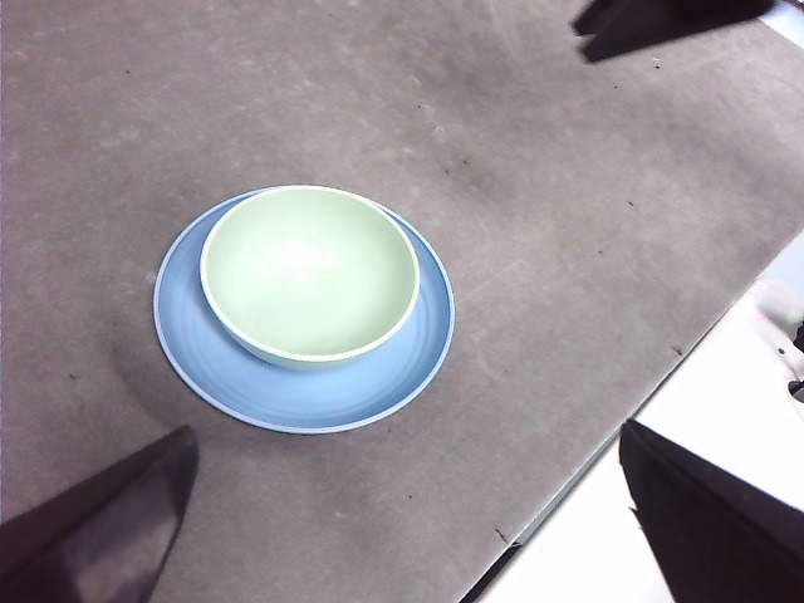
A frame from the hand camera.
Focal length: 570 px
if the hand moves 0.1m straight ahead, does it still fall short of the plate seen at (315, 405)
Yes.

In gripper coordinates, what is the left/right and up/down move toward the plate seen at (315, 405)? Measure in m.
0.063m left / 0.120m down.

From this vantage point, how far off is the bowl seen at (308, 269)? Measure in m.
0.424m.

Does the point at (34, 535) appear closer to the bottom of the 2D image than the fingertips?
Yes.

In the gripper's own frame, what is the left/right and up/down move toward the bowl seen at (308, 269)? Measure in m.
0.078m left / 0.055m down.

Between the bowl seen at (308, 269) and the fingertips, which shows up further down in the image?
The fingertips.

